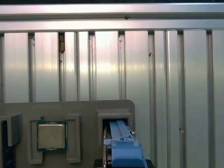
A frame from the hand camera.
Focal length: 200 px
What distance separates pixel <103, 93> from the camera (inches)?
It's roughly 10.4 in from the lens.
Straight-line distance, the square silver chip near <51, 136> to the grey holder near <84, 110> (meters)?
Roughly 0.051 m.
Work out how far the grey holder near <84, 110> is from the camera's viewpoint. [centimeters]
Maybe 25.4 cm.
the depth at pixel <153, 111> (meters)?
About 0.269 m from the camera.
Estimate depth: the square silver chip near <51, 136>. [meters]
Somewhere near 0.239 m.
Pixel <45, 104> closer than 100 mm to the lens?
no
